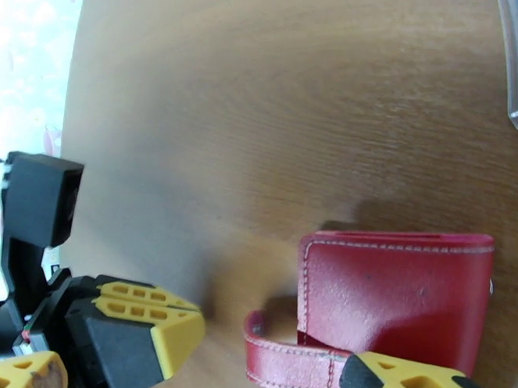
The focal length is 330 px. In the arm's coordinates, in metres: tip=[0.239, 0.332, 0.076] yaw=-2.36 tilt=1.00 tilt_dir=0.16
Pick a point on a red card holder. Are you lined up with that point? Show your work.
Red card holder: at (400, 295)
Going straight down, the gripper lands at: (313, 329)
Offset right in the image ≈ 0.035 m
Offset up in the image ≈ 0.019 m
Image right, in the arm's axes = (cos(yaw), sin(yaw)) = (cos(-2.36), sin(-2.36)) = (-0.710, -0.704)
Image up, in the arm's axes = (-sin(yaw), cos(yaw)) = (0.704, -0.710)
Move = offset right · image right + offset up · image up = 0.035 · (-0.710, -0.704) + 0.019 · (0.704, -0.710) = (-0.011, -0.038) m
Target = tip + move = (0.239, 0.332) + (-0.011, -0.038) = (0.228, 0.294) m
Distance to move = √((-0.011)² + (-0.038)²) = 0.040 m
Lined up (within 0.02 m)? 0.040 ≥ 0.02, so no
